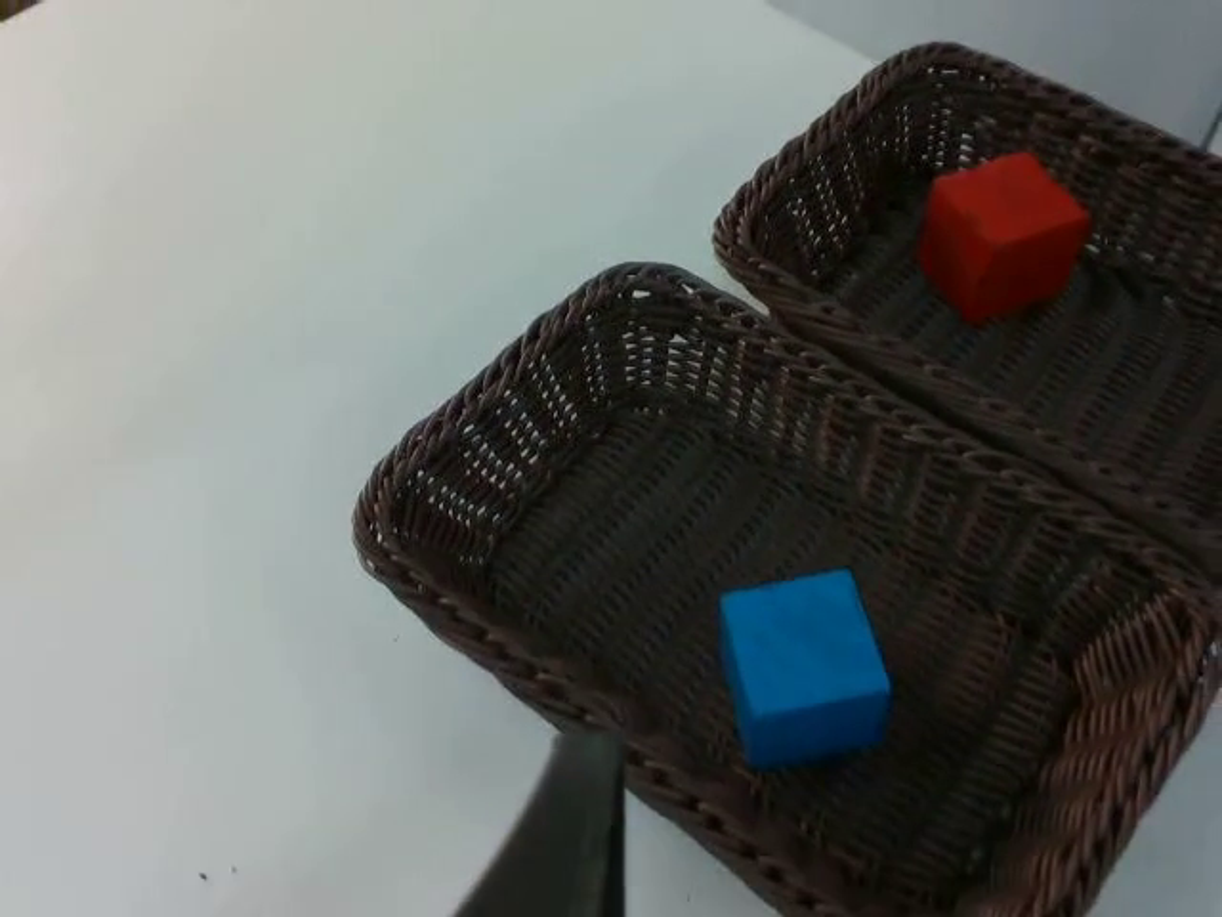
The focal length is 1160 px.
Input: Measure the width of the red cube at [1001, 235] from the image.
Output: 76 mm
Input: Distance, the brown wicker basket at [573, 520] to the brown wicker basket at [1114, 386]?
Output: 252 mm
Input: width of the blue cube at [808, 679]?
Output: 53 mm
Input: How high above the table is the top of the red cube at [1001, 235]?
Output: 73 mm
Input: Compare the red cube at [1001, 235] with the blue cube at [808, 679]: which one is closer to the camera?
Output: The blue cube
